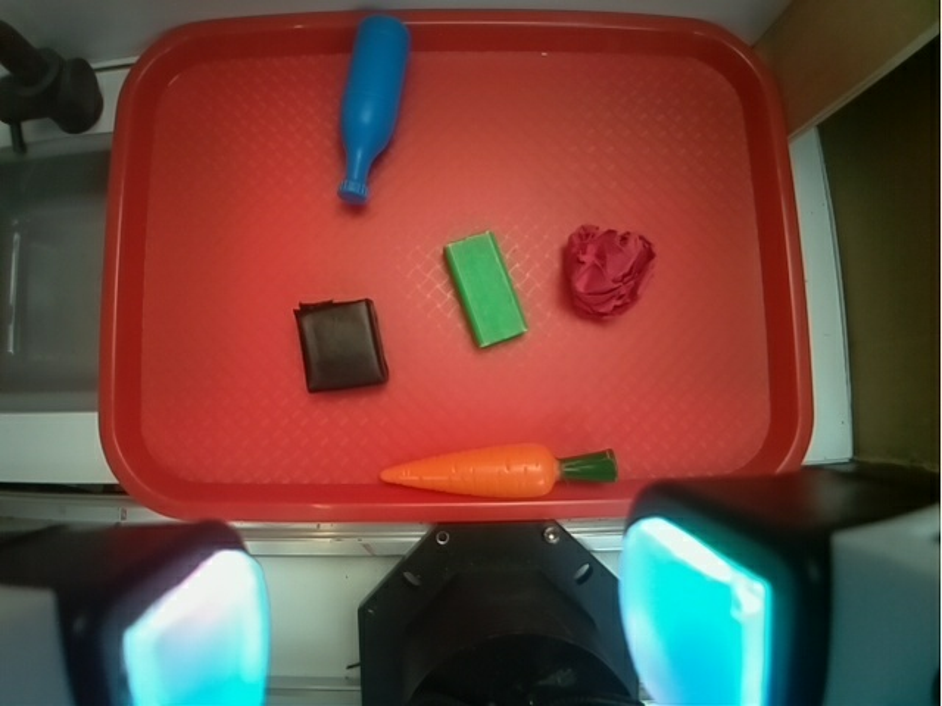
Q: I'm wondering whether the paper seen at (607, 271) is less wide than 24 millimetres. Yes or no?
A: no
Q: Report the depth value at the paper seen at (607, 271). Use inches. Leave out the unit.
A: 10.7
